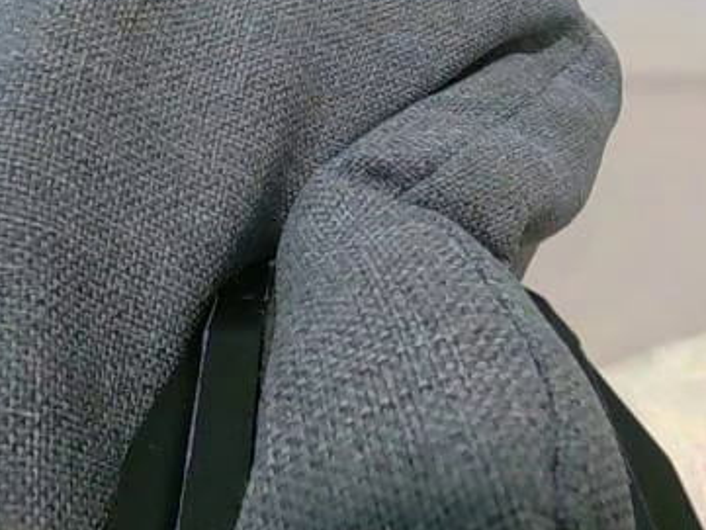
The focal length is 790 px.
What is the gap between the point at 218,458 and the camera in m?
0.068

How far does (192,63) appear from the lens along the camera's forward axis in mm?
95

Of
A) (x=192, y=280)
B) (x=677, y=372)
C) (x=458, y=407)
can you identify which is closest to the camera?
(x=458, y=407)

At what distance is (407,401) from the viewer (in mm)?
63

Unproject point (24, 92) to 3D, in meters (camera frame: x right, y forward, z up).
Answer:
(-0.036, 0.082, 0.019)

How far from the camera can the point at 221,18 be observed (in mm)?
100

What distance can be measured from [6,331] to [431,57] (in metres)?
0.072

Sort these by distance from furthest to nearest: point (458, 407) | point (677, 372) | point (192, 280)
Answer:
point (677, 372), point (192, 280), point (458, 407)

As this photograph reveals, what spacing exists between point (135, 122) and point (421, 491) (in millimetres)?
52

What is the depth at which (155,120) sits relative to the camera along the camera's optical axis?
0.089 metres

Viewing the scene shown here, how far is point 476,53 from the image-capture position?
0.119m

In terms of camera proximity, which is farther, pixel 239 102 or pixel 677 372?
pixel 677 372

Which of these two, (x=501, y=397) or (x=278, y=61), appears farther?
(x=278, y=61)

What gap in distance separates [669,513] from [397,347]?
0.026m

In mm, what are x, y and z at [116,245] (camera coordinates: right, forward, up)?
(-24, 81, 2)

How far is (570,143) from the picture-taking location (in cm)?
11.7

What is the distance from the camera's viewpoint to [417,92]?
0.370ft

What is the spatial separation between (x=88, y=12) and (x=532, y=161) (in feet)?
0.196

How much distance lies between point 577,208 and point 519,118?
16 millimetres

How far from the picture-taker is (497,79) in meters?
0.118

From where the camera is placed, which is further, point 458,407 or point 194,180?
point 194,180

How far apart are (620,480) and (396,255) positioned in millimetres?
26

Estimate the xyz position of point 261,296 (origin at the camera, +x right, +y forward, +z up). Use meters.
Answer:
(-0.010, 0.090, -0.003)
